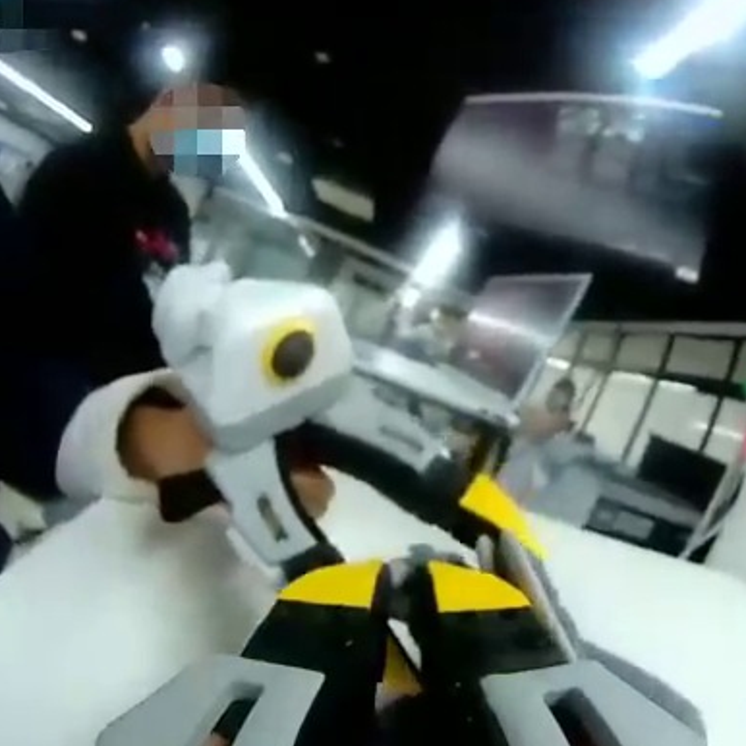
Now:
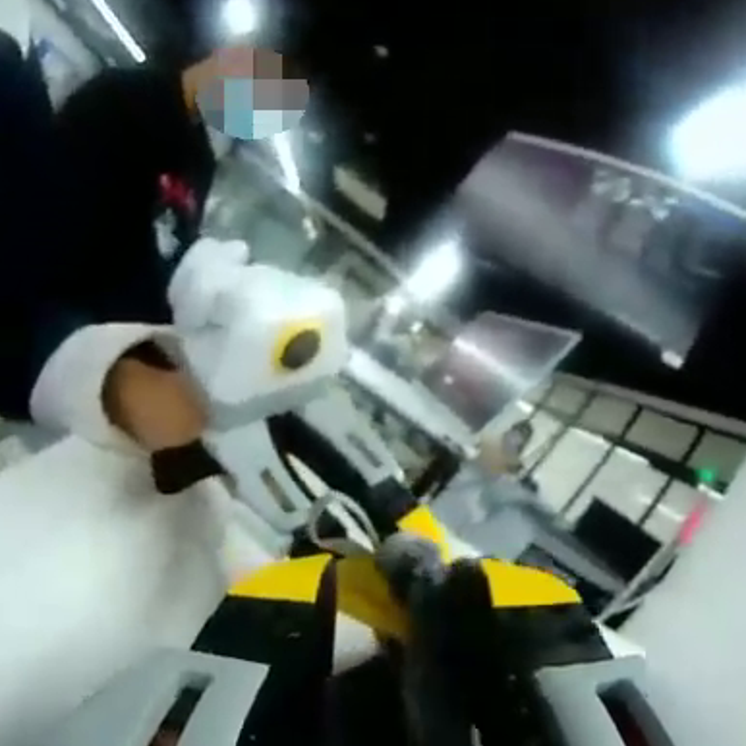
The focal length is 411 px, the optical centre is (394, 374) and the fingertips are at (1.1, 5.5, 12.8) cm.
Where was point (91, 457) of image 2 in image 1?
[121, 514]
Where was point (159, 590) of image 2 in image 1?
[209, 639]
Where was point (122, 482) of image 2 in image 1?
[153, 532]
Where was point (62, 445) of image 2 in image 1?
[92, 509]
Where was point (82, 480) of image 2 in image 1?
[118, 540]
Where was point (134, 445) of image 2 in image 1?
[153, 490]
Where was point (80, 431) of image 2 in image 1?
[108, 492]
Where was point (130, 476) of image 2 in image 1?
[157, 524]
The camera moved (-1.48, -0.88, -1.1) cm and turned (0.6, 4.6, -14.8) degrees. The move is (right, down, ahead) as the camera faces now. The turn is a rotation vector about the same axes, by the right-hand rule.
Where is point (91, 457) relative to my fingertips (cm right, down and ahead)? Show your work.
In image 1: (121, 514)
Lens distortion: noticeable, but triangulation still works here
Corrected for the turn = (121, 514) rotated by (-0.6, -4.6, 14.8) degrees = (40, 444)
Parallax in x = 40 - 91 = -51 px
Pixels from centre = 40 - 394 = -354 px
Depth = (focal length * move right - pixels from centre * move ahead) / parallax = (411 * (-1.48) - (-354) * (-1.1)) / (-51) = (-608.28 - 389.4) / (-51) = -997.68 / (-51) = 19.6 cm
Right of the camera: about -18.4 cm
Down from the camera: about 5.0 cm
Offset = (right, down, depth) - fingertips = (-18.4, 5.0, 19.6) - (1.1, 5.5, 12.8) = (-19.5, -0.5, 6.8) cm
Between the fingers? no
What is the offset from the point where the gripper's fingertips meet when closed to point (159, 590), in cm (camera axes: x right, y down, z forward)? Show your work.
In image 1: (209, 639)
Lens distortion: noticeable, but triangulation still works here
Corrected for the turn = (209, 639) rotated by (-0.6, -4.6, 14.8) degrees = (100, 594)
Parallax in x = 100 - 159 = -59 px
Pixels from centre = 100 - 394 = -294 px
Depth = (focal length * move right - pixels from centre * move ahead) / parallax = (411 * (-1.48) - (-294) * (-1.1)) / (-59) = (-608.28 - 323.4) / (-59) = -931.68 / (-59) = 15.8 cm
Right of the camera: about -11.6 cm
Down from the camera: about 10.7 cm
Offset = (right, down, depth) - fingertips = (-11.6, 10.7, 15.8) - (1.1, 5.5, 12.8) = (-12.7, 5.2, 3.0) cm
Between the fingers? no
